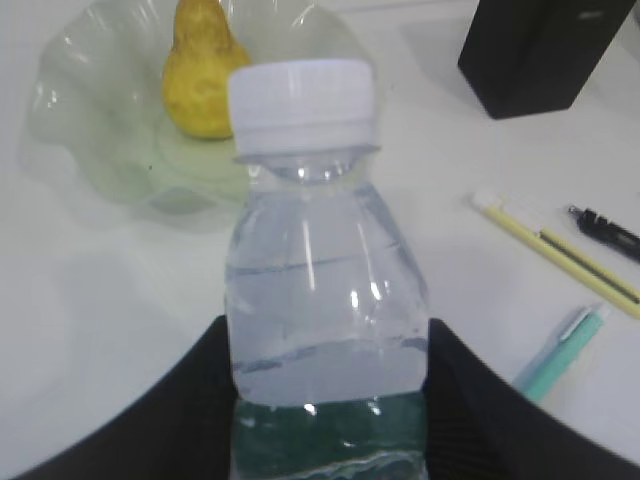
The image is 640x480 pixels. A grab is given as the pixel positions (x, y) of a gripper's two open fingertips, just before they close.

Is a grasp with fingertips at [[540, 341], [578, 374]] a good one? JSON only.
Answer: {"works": true}

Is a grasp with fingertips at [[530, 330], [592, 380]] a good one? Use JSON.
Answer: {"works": true}

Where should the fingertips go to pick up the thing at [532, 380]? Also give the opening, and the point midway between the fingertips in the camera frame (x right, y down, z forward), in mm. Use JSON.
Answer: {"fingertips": [[541, 325], [593, 369]], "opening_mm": 34, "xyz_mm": [142, 71, 286]}

